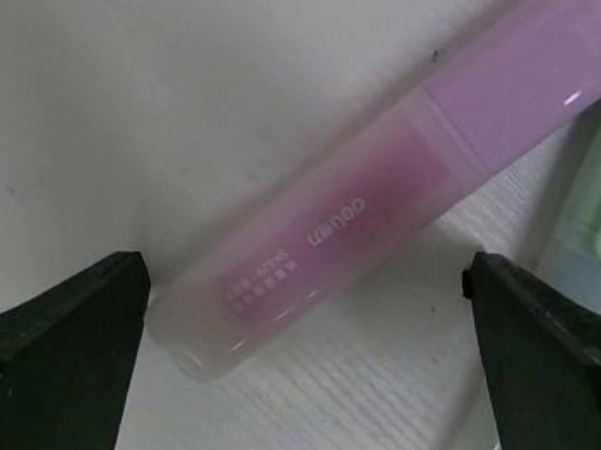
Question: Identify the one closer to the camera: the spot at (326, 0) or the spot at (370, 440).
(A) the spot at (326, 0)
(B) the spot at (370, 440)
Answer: A

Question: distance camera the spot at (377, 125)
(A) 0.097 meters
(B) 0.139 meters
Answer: B

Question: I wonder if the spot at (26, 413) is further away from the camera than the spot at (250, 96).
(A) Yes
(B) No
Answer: B

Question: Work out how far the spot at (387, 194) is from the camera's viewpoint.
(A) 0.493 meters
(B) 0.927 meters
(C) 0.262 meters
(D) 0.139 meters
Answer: D

